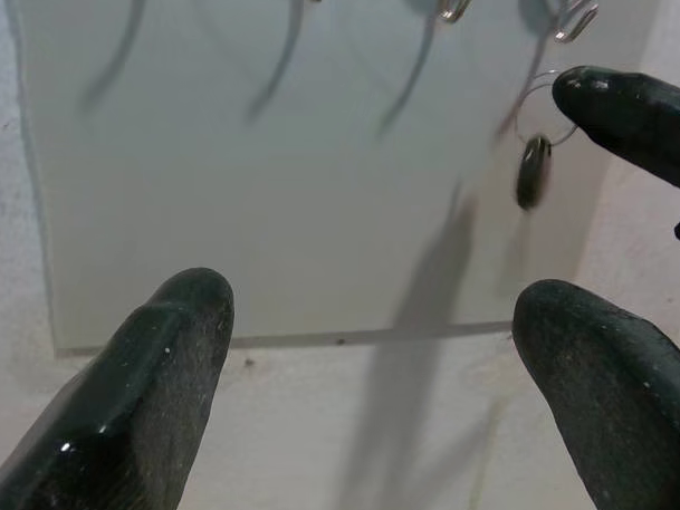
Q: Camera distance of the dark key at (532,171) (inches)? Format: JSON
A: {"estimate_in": 9.9}
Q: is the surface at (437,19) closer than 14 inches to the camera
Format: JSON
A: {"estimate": true}
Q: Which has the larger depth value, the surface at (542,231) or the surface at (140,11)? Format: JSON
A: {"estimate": "surface at (542,231)"}
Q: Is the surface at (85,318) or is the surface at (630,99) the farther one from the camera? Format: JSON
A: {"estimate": "surface at (85,318)"}
